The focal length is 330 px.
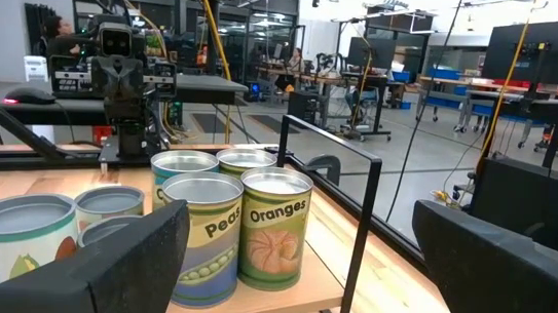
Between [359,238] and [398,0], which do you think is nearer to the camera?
[359,238]

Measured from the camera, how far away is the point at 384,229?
20.15 inches

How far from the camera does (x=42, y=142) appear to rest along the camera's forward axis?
0.631 metres

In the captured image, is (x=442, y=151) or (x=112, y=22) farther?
(x=442, y=151)

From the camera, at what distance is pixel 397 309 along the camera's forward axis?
0.377 metres

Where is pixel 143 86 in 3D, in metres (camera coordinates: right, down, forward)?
(-0.218, -0.112, 0.529)

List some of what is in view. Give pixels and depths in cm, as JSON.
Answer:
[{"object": "cans", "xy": [247, 229], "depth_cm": 30.1}]

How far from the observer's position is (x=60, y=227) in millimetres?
236

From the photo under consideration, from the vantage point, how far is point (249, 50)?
4.854 meters

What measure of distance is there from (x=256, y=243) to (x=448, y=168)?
372.4 centimetres

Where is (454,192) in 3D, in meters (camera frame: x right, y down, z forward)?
(1.506, 0.308, 2.848)

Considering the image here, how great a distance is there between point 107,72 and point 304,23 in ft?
15.404

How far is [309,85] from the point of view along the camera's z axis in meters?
4.745

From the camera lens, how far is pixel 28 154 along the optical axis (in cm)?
65.4

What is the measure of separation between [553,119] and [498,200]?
0.742 m

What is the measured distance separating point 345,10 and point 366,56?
1411 millimetres

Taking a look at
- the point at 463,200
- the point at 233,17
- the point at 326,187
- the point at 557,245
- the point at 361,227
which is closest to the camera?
the point at 361,227

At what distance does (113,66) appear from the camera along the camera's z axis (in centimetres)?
49.9
